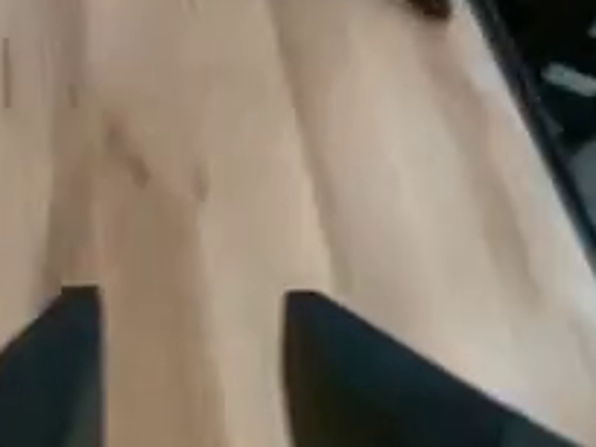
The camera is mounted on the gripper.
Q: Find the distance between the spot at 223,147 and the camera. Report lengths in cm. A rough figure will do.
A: 34 cm
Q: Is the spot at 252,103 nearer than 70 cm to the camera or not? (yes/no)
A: yes
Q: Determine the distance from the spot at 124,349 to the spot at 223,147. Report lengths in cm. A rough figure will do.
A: 10 cm
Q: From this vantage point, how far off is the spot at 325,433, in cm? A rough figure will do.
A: 10 cm
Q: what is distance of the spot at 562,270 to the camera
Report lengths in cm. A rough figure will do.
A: 40 cm
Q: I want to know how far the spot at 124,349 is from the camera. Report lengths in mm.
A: 257 mm
